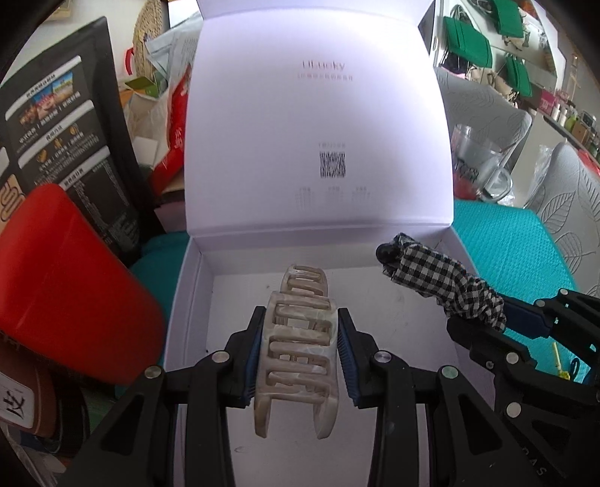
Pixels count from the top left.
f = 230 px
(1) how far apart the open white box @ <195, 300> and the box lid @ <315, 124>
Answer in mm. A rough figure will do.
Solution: about 153 mm
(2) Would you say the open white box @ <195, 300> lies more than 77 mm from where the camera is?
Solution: yes
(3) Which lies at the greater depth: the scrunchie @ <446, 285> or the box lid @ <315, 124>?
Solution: the box lid
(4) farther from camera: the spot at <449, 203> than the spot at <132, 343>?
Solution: yes
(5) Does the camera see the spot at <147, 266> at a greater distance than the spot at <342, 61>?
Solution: yes
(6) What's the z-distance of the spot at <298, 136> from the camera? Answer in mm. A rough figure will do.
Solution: about 148 mm
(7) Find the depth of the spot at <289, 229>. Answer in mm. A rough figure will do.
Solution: about 163 mm
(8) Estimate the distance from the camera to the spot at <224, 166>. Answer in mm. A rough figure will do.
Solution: about 150 mm
